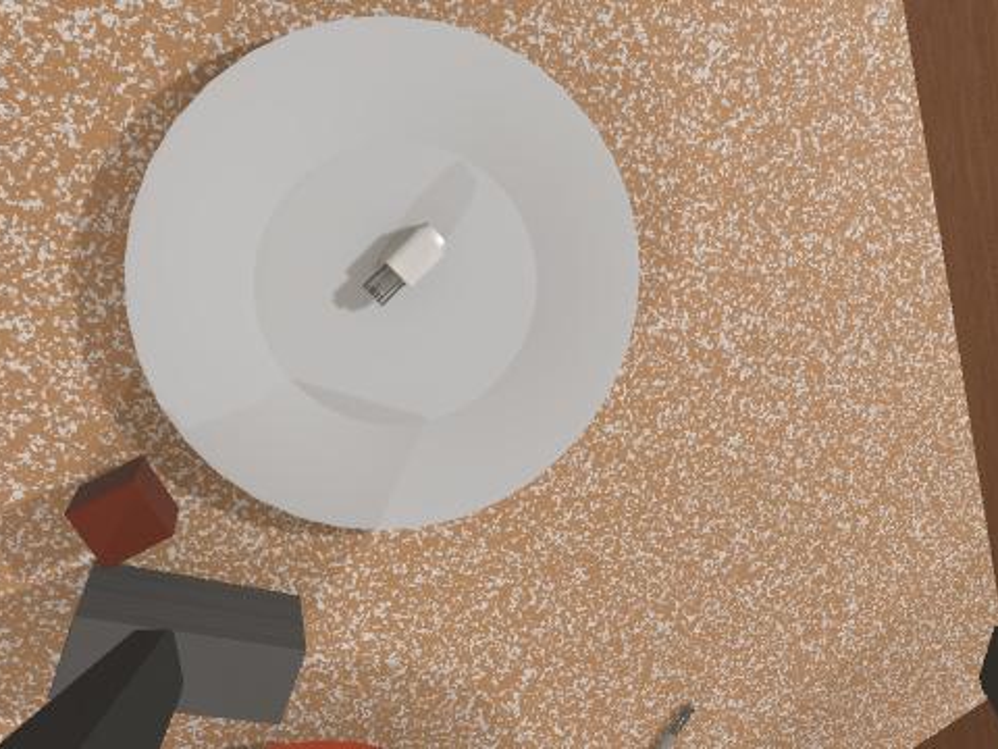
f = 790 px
Compared with the jaws, the plate at (321,217) is off to the left.
Along where the gripper points, the separation between its tips and the plate at (321,217) is 28 cm.
Counting only the direction the gripper points, the block at (215,637) is ahead of the jaw tips by 20 cm.
To line up with the cube at (123,512), the gripper must shift left.
Relative to the end effector, the block at (215,637) falls on the left.
